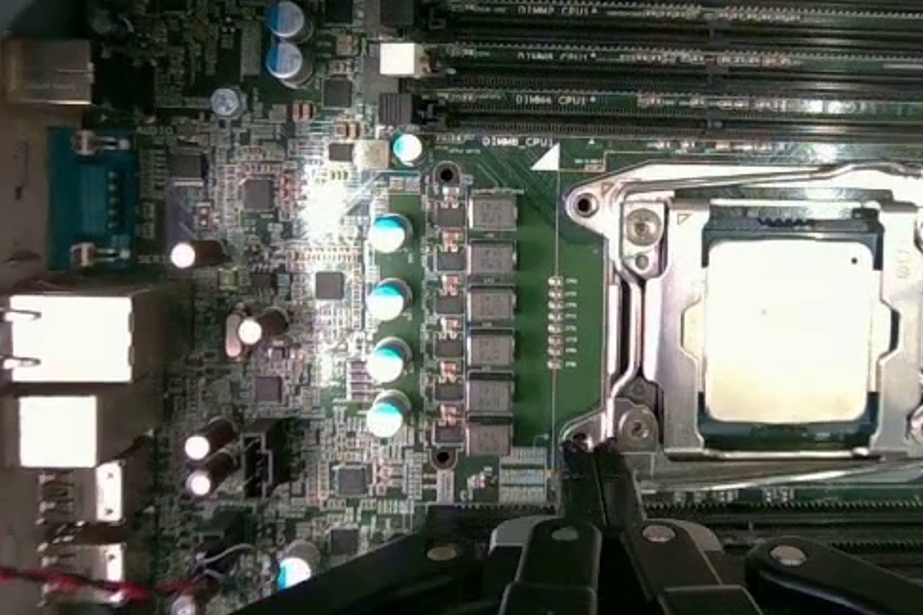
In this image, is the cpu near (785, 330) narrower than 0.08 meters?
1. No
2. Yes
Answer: 2
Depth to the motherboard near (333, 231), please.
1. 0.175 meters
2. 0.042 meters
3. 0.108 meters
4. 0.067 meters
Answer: 1
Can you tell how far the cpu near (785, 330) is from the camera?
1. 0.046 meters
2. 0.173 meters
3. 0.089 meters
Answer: 2
